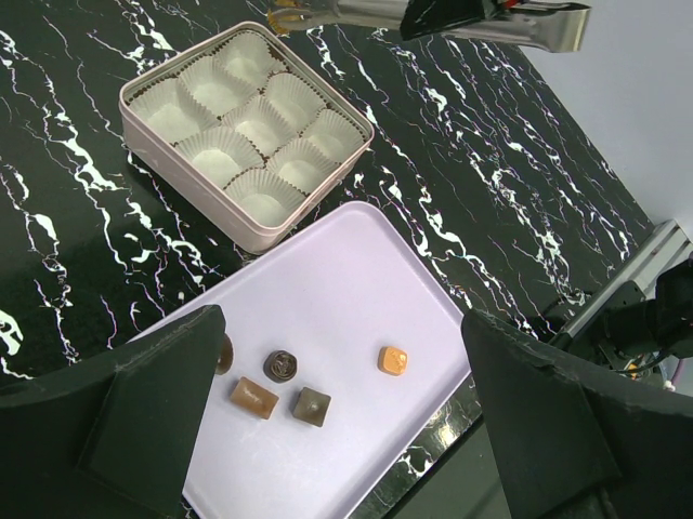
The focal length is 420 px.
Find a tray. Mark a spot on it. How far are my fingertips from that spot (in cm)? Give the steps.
Where the fingertips would meet: at (342, 318), depth: about 14.9 cm
Tray: at (342, 292), depth: about 42.5 cm
Ahead = object depth - fingertip depth = 42.5 - 14.9 = 27.6 cm
Right of the fingertips: about -0.4 cm
Down from the fingertips: about 1.0 cm
Total distance = sqrt(ahead^2 + right^2 + down^2) = sqrt(27.6^2 + (-0.4)^2 + 1.0^2) = 27.6 cm
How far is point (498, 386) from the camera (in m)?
0.117
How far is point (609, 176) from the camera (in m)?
0.695
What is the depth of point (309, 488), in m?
0.349
